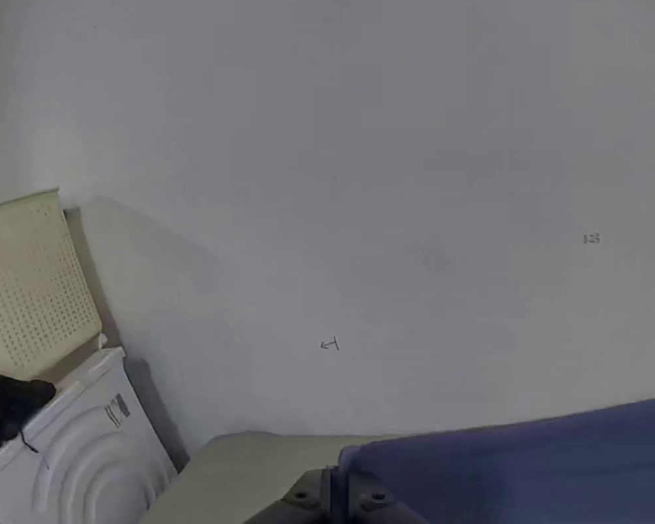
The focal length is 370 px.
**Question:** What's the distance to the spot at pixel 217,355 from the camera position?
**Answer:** The depth is 101.5 cm.

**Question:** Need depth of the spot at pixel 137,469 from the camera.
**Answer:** It's 88.2 cm away.

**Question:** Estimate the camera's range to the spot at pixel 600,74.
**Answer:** 60.2 cm from the camera.

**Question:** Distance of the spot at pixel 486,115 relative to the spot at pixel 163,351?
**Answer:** About 107.4 cm.

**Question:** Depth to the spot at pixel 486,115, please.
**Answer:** Around 69.7 cm.

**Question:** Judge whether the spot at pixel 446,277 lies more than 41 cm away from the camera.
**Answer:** yep

